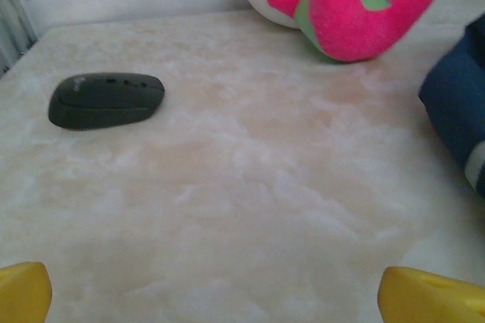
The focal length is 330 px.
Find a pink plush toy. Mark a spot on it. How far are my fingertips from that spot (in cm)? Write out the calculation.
Where the fingertips would meet: at (213, 282), depth ≈ 9.4 cm
Pink plush toy: at (342, 7), depth ≈ 25.1 cm
Ahead = object depth − fingertip depth = 25.1 − 9.4 = 15.7 cm
Right of the fingertips ≈ 10.0 cm
Down from the fingertips ≈ -15.3 cm
Straight-line distance = √(ahead² + right² + down²) = √(15.7² + 10.0² + (-15.3)²) = 24.1 cm
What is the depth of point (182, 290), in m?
0.166
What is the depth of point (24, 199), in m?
0.224
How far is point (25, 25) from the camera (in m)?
0.461
